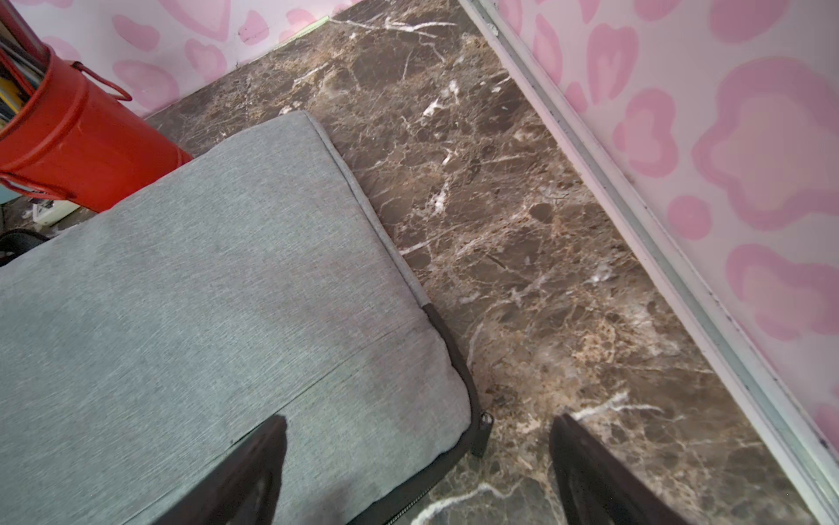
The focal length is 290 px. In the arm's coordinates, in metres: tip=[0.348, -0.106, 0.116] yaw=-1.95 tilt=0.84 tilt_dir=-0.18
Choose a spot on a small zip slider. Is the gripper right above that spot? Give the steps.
Small zip slider: at (485, 427)
Where the gripper would land: (450, 409)
Offset right in the picture ≈ 0.018 m
Offset up in the picture ≈ -0.011 m
Picture right, in the arm's axes = (cos(yaw), sin(yaw)) = (cos(-1.95), sin(-1.95)) = (-0.370, -0.929)
Picture up, in the arm's axes = (-sin(yaw), cos(yaw)) = (0.929, -0.370)
Move = offset right · picture right + offset up · picture up = 0.018 · (-0.370, -0.929) + (-0.011) · (0.929, -0.370) = (-0.017, -0.013) m
New position = tip + move = (0.348, -0.106) + (-0.017, -0.013) = (0.331, -0.119) m
Distance to move = √((-0.017)² + (-0.013)²) = 0.021 m
Lined up (within 0.02 m)? 0.021 ≥ 0.02, so no
